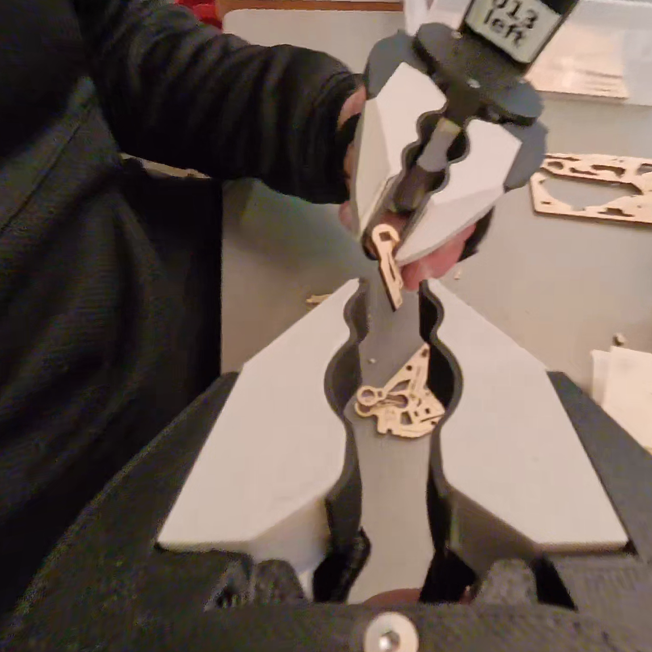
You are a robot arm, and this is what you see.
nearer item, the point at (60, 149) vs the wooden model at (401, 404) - the point at (60, 149)
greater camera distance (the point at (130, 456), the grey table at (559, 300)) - the grey table at (559, 300)
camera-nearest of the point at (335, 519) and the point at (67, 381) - the point at (335, 519)
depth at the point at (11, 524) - 21.8 cm
